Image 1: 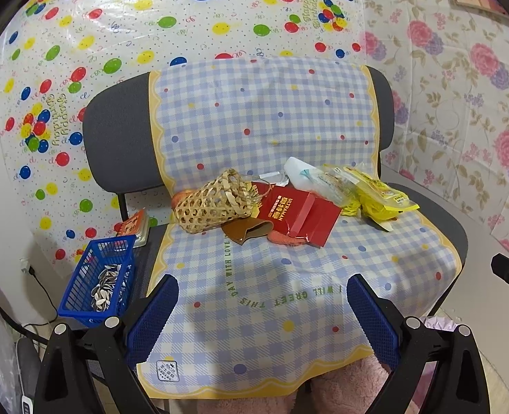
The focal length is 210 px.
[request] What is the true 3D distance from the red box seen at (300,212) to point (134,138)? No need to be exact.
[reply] 38 cm
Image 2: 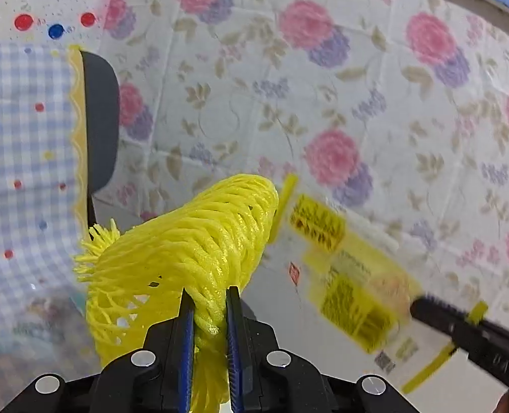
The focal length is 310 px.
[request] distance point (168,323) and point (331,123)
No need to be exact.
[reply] 56 cm
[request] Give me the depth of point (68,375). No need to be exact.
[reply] 24 cm
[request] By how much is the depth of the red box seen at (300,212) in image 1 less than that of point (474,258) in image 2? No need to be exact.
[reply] 22 cm
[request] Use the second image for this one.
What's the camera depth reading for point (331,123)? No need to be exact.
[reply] 58 cm
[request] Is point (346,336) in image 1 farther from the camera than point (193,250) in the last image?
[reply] yep
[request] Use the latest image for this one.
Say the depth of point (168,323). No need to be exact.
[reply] 9 cm
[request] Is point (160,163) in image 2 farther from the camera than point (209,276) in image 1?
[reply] yep
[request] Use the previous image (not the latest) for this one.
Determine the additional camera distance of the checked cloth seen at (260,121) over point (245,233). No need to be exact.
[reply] 10 cm
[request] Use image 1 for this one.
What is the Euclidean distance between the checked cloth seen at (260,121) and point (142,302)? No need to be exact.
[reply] 44 cm
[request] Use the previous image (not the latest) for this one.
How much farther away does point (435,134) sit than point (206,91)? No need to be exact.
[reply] 9 cm
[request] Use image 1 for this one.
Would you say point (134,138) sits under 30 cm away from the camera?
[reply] nope
